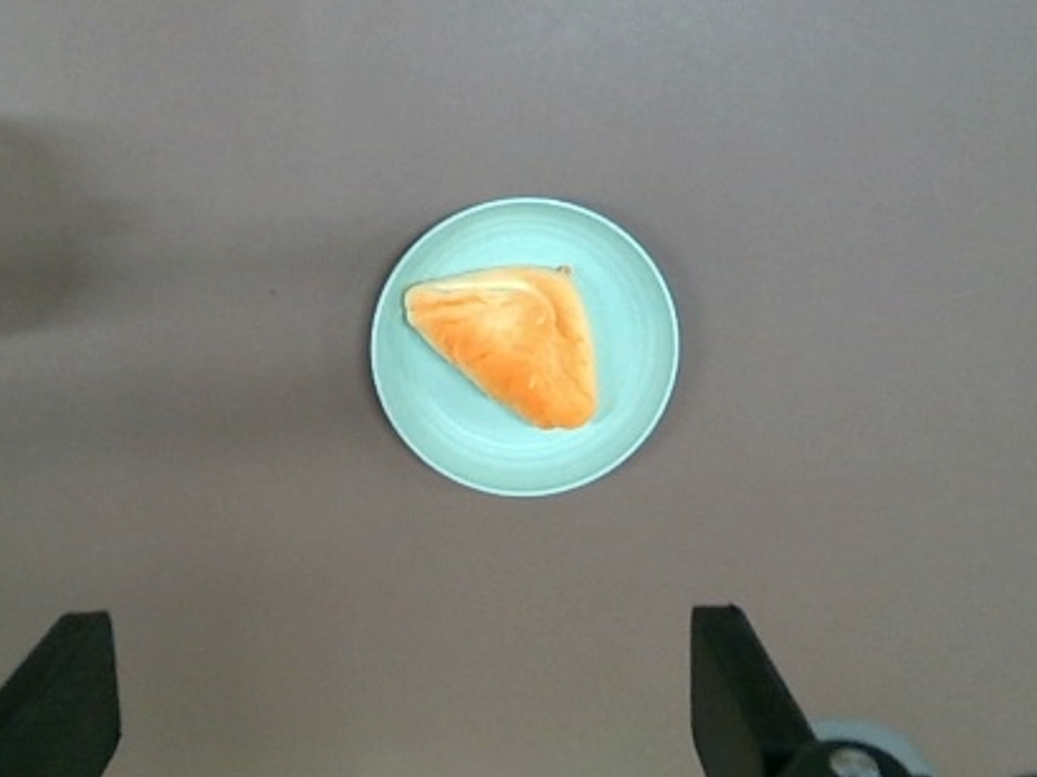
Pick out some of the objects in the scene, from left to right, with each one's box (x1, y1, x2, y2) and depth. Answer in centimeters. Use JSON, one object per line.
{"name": "light green plate", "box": [372, 197, 678, 496], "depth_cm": 65.4}
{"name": "golden bread slice", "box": [405, 266, 599, 430], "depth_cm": 61.6}

